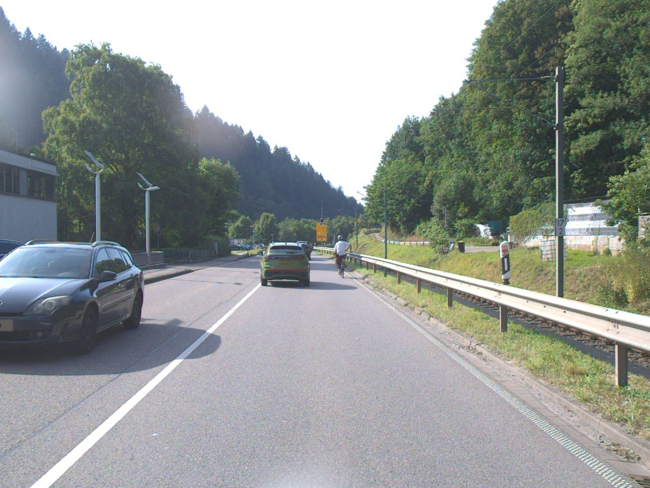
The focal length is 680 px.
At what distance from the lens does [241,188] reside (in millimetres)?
73152

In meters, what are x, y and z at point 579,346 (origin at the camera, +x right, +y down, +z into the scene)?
(3.55, 1.36, 9.41)

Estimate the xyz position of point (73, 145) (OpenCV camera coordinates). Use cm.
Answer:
(-1830, -679, 4917)

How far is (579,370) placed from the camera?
24.1ft

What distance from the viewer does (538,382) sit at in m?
7.38

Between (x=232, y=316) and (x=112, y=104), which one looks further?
(x=112, y=104)

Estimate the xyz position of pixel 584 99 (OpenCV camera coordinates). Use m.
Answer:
(25.51, -13.57, 66.39)

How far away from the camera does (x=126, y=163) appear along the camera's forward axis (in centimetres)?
5157

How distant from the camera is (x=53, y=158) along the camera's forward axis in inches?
1864

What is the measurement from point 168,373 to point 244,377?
0.96 metres

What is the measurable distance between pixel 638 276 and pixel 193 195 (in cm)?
3428

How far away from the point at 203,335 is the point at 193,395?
4.33 m

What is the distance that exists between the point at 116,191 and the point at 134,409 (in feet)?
143

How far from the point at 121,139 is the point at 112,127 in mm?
1294

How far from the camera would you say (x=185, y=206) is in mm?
49955

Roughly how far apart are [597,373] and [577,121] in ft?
230

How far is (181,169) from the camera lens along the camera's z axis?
50.7m

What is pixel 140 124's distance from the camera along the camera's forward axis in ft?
159

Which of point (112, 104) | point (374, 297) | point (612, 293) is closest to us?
point (374, 297)

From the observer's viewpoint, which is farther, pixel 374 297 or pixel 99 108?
pixel 99 108

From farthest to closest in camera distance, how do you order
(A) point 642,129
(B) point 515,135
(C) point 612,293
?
1. (B) point 515,135
2. (A) point 642,129
3. (C) point 612,293

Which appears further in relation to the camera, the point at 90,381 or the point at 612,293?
the point at 612,293

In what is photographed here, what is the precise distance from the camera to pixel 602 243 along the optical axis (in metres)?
38.1
